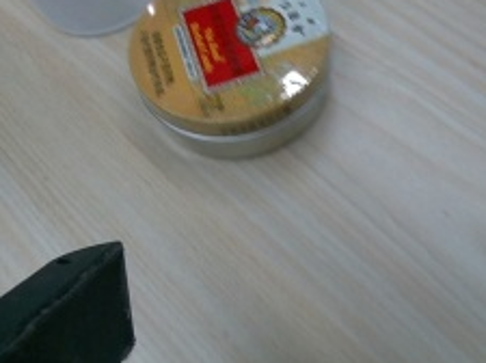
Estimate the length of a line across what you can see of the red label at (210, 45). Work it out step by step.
Actual size: about 1.6 cm
Edge pixels: (194, 51), (237, 36)
Size in the image = sqrt((237 - 194)^2 + (51 - 36)^2) = 46 px
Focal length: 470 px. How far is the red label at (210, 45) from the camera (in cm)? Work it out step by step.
Distance from the camera = focal length * actual size / size in the image = 470 * 1.6 / 46 = 16.3 cm
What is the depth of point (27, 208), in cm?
16.5
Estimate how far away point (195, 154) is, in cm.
16.9
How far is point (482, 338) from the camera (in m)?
0.143
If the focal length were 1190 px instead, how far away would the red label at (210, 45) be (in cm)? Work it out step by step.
Distance from the camera = focal length * actual size / size in the image = 1190 * 1.6 / 46 = 41.4 cm
